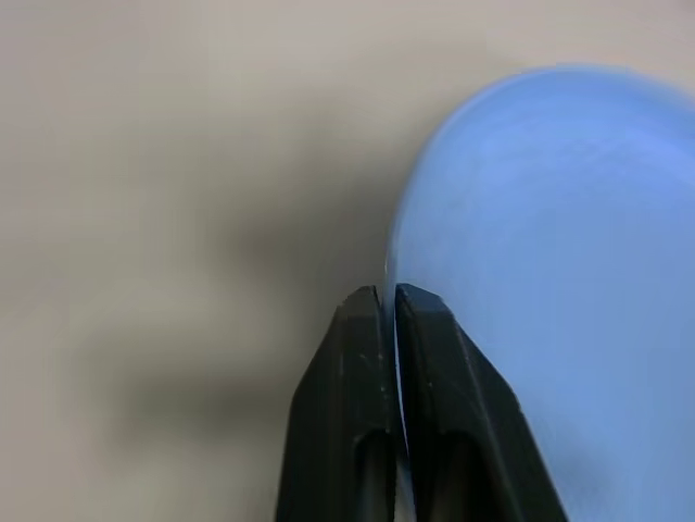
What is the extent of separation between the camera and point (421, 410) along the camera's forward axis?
0.209 feet

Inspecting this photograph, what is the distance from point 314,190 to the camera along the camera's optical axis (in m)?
0.15

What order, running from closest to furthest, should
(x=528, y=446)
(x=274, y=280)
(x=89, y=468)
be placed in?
1. (x=528, y=446)
2. (x=89, y=468)
3. (x=274, y=280)

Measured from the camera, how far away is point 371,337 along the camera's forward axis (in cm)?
7.4

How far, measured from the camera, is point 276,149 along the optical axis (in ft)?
0.50

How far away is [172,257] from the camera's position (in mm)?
126

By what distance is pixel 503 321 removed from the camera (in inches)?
4.75

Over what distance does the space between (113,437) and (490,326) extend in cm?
10.0

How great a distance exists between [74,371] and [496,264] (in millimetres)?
117

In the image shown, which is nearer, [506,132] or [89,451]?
[89,451]

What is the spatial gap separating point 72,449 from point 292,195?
9.3 centimetres

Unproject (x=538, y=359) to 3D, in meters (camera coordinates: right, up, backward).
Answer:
(0.053, -0.027, -0.119)

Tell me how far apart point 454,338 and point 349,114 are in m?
0.12

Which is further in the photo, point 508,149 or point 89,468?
point 508,149

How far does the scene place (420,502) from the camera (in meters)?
0.07

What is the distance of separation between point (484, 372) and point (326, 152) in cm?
10.8

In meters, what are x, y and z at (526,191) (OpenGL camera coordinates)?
(0.058, 0.023, -0.140)

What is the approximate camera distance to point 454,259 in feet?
0.40

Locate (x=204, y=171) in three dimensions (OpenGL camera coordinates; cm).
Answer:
(-4.7, 3.0, -14.2)

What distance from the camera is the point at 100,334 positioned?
11.1 cm

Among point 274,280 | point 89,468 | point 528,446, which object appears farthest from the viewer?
point 274,280

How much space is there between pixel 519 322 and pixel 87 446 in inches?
4.54

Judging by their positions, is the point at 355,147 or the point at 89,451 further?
the point at 355,147
